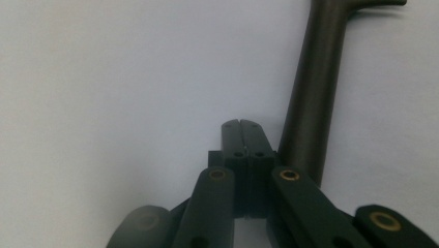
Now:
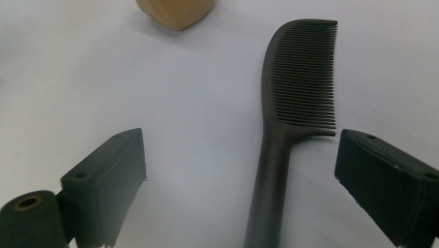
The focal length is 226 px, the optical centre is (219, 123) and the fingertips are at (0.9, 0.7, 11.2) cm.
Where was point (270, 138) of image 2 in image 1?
[323, 8]
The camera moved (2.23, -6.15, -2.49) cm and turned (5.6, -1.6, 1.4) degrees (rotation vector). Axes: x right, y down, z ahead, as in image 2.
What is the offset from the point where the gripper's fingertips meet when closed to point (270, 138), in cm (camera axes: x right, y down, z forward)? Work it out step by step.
In image 1: (323, 8)
Lens distortion: small
Corrected for the turn = (323, 8) rotated by (-5.6, 1.6, -1.4) degrees = (323, 31)
Shift in y = 31 − 138 = -107 px
Pixels from centre = 31 − 123 = -92 px
Depth = (focal length × move down − pixels from centre × move ahead) / shift = (226 × (-6.15) − (-92) × (-2.49)) / (-107) = (-1389.9 − 229.08) / (-107) = -1618.98 / (-107) = 15.1 cm
Right of the camera = (x − centre x) × depth / focal length = (270 − 219) × 15.1 / 226 = 3.4 cm
Down from the camera = (y − centre y) × depth / focal length = (138 − 123) × 15.1 / 226 = 1.0 cm
Offset = (right, down, depth) − fingertips = (3.4, 1.0, 15.1) − (0.9, 0.7, 11.2) = (2.5, 0.3, 3.9) cm
If I closed now, would that point be between the fingertips? no
